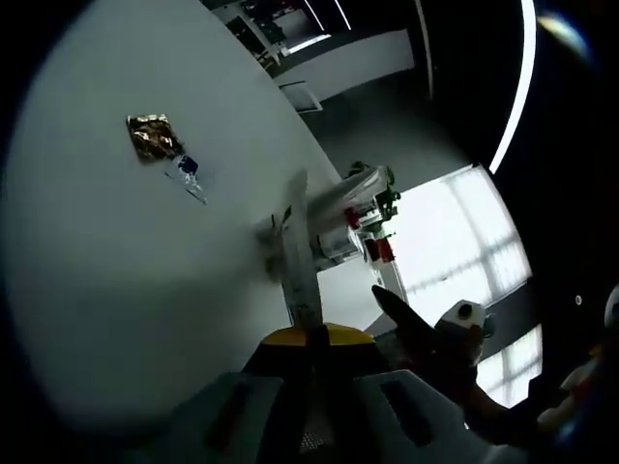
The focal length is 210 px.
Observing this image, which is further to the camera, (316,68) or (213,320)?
(316,68)

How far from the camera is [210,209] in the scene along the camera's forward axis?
21.1cm

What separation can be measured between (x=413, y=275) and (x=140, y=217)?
2571 millimetres

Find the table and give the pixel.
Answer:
(116,271)

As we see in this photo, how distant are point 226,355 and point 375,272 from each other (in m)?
1.500

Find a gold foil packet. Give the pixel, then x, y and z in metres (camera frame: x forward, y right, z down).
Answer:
[153,135], at (0.151, -0.173, -0.103)

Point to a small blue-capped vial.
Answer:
[189,171]

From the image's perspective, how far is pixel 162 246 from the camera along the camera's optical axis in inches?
5.49

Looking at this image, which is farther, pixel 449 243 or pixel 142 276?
pixel 449 243

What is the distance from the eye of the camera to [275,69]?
2.191m

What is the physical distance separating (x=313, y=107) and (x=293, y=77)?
1.510m

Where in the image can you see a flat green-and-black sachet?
[300,253]

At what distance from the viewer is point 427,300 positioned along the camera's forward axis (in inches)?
82.02

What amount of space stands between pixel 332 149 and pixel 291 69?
4.629ft

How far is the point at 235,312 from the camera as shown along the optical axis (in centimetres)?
18.9

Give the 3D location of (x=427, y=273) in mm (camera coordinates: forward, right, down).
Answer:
(2173, 1368, 504)

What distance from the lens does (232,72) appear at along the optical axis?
406 mm

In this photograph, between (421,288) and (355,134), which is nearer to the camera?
(421,288)

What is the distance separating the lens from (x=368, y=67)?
7.108 ft

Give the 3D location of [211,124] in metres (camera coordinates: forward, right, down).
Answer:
(0.262, -0.162, -0.169)

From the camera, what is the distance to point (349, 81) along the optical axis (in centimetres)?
239.4
